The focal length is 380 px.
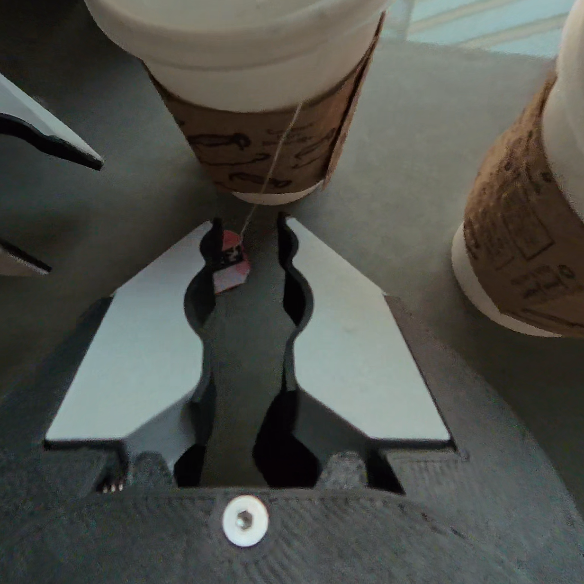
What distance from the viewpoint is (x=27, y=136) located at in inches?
5.97

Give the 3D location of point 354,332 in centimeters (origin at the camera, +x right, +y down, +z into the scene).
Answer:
(1.3, 0.8, 8.7)

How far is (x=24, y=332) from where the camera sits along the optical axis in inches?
6.78

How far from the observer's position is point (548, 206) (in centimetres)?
9.8

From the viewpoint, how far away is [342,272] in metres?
0.105

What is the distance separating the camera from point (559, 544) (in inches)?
2.31

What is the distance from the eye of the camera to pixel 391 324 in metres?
0.090

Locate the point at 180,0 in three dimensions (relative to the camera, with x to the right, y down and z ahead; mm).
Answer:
(-23, -61, 71)

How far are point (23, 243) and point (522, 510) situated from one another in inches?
8.58

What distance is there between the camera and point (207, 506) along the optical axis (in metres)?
0.053

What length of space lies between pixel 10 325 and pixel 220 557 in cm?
18.0

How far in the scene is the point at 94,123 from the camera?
0.649 ft

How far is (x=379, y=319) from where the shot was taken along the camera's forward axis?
91 millimetres

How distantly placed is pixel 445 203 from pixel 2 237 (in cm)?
22.4

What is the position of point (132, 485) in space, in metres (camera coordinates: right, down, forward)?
(-0.024, 0.028, 0.058)
